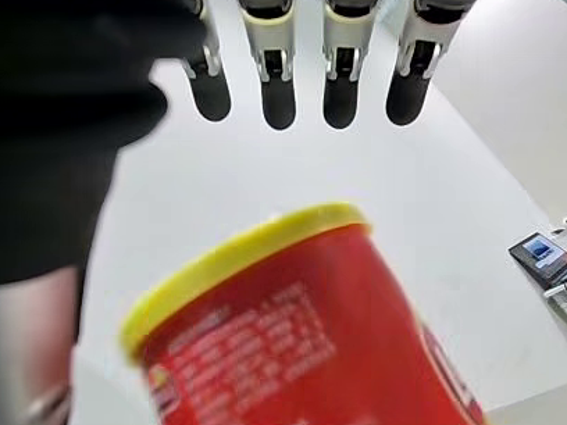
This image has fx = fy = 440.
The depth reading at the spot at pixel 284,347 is 3 in.
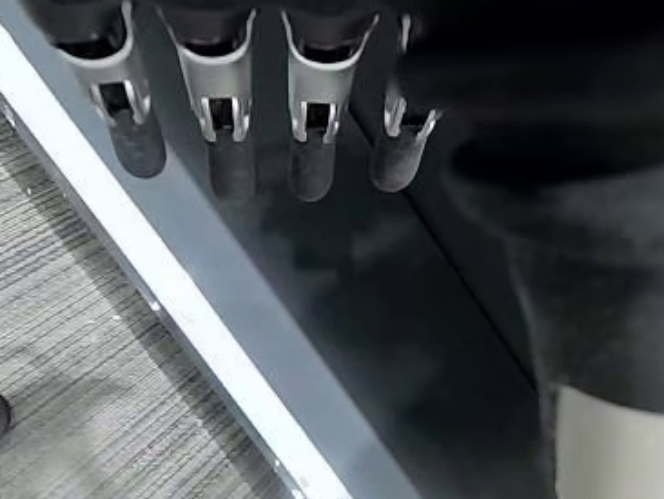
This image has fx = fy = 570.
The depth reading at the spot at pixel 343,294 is 20 in.
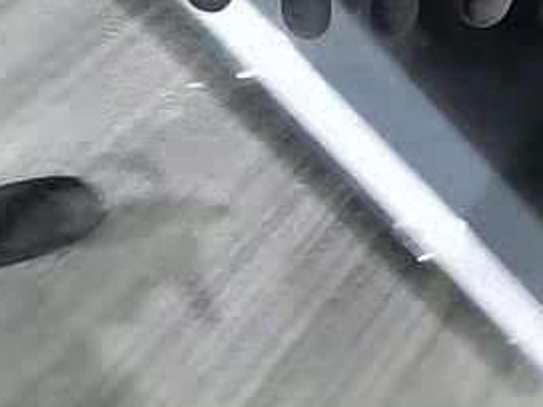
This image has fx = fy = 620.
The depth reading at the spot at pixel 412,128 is 18 in.
